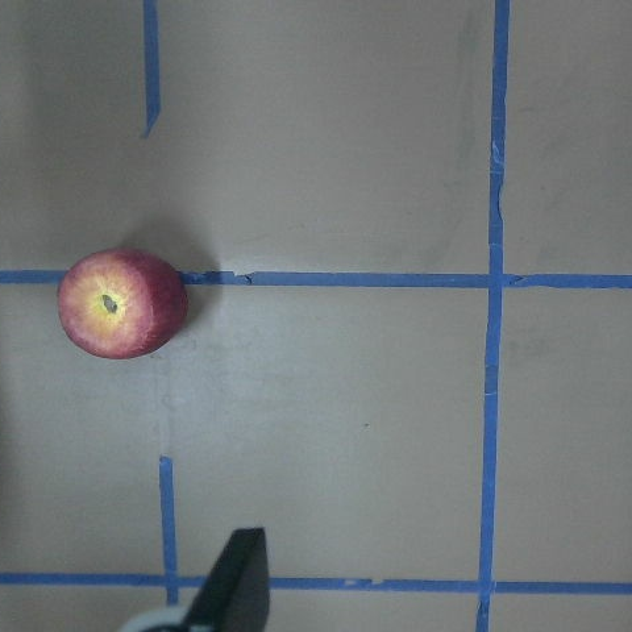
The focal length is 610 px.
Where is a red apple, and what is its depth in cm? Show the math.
Position in the image: (121, 296)
Edge pixels: (123, 249), (123, 358)
Size in pixels = 358 - 249 = 109 px
Real size: about 7.0 cm
Depth = focal length * real size / size in pixels = 610 * 7.0 / 109 = 39.2 cm
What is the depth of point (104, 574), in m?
0.478
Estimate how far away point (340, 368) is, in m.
0.453
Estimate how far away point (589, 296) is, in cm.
44.4
